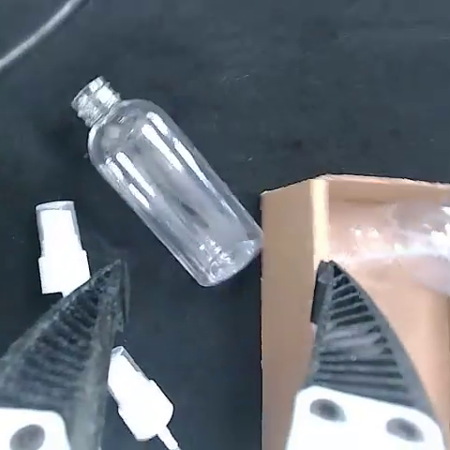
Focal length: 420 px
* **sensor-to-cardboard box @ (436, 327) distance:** 295mm
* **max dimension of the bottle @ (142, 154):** 114mm
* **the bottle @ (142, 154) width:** 43mm
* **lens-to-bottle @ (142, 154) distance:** 199mm
